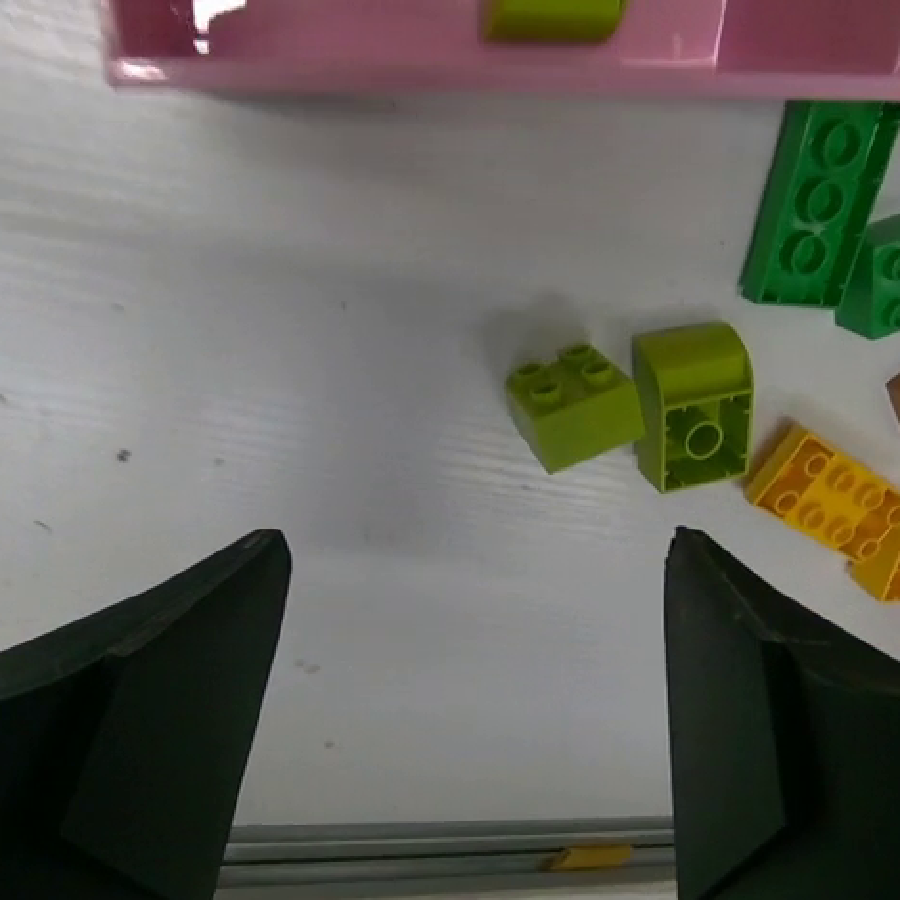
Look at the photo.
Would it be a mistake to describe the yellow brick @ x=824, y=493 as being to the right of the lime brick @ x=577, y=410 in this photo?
no

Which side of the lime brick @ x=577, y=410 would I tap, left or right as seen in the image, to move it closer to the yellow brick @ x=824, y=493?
left

